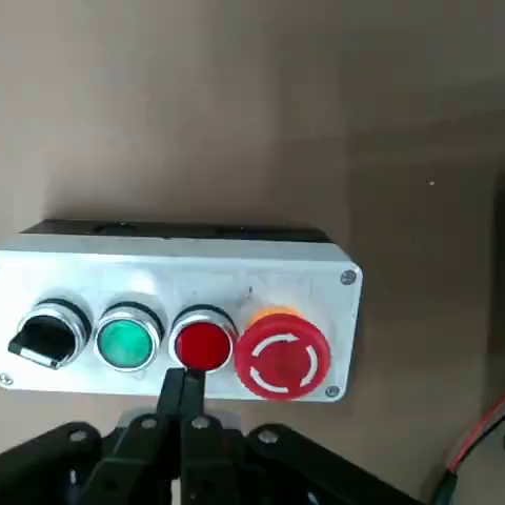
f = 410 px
Looking at this photo directly, which side of the picture is the green button at 124,342 on, left or right?
left
If this photo were printed and then turned round through a half circle, which side would the green button at 124,342 be on, left or right?
right
